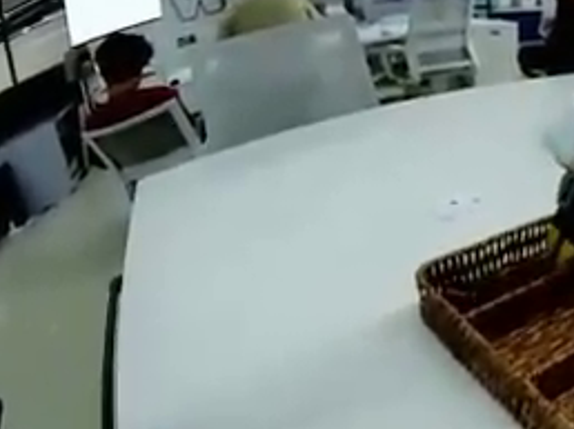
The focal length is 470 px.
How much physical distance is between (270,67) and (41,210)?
381.5 centimetres

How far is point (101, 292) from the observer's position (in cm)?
252.1

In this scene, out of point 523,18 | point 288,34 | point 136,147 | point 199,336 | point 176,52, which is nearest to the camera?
point 199,336

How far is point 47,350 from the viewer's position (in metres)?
2.172

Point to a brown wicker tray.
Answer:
(555,398)

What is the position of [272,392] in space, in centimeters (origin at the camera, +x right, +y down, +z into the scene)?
(-1.8, 15.5, 39.7)

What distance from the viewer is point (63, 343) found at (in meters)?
2.188

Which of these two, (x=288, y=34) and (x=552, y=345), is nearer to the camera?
(x=552, y=345)

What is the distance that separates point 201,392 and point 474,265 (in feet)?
0.985

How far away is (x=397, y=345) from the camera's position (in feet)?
1.346

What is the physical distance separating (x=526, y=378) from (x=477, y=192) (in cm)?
41.3

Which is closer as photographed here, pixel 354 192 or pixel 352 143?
pixel 354 192

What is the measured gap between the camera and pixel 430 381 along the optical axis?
0.361 m

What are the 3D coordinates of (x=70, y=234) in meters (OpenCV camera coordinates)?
(-1.773, 0.097, 3.506)

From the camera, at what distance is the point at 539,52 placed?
1.651m

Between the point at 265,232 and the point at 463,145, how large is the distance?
1.353ft

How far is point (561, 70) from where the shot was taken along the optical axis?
1509 millimetres

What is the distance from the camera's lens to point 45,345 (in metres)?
2.215
